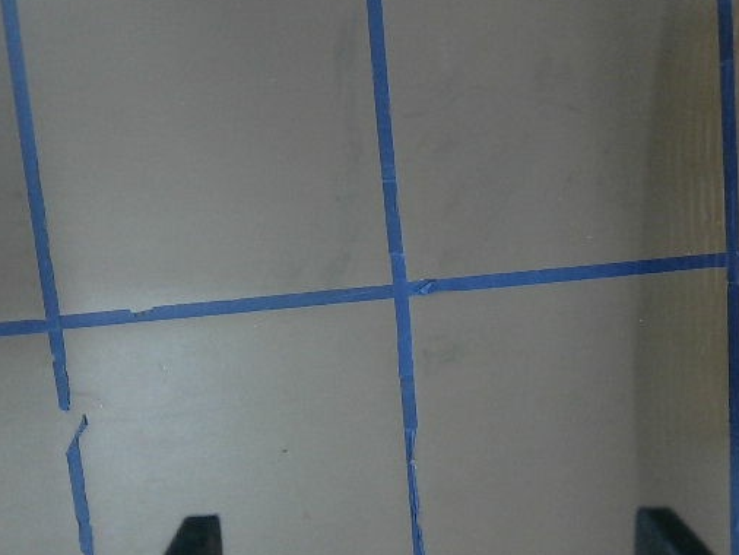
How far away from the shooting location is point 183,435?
490 mm

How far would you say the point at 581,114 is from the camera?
0.46 meters

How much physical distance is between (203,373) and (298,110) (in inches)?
7.71

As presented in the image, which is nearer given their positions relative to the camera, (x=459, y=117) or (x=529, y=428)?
(x=459, y=117)

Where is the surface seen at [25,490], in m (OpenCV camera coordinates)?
(-0.251, 0.155, 0.493)

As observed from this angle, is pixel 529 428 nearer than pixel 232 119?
No

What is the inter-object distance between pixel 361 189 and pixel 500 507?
10.07 inches

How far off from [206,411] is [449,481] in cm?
18.4

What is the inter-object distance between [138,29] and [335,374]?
0.882 feet

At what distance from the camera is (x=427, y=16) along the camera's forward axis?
0.45 m

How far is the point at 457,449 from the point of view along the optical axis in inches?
19.47

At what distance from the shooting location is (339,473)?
49.6cm

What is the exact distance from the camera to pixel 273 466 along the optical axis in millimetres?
494

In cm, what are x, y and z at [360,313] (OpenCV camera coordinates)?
(-0.7, 2.5, 48.0)

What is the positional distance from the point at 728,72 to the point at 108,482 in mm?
523

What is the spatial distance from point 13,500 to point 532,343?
1.293 feet

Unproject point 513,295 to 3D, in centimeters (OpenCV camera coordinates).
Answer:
(10.2, 1.3, 47.9)

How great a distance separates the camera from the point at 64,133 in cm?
45.9

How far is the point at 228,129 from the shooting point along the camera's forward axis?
0.46 metres

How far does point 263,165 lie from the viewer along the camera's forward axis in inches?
18.28

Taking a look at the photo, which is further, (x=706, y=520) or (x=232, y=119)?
(x=706, y=520)
